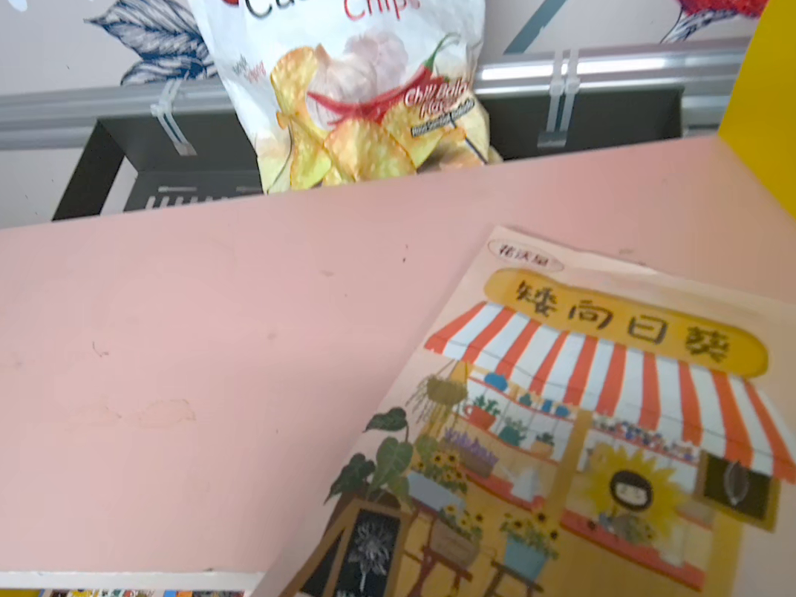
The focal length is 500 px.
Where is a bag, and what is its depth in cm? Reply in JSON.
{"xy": [336, 11], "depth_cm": 25.8}
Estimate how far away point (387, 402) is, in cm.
16.7
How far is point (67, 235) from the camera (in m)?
0.290
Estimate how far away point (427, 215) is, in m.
0.238
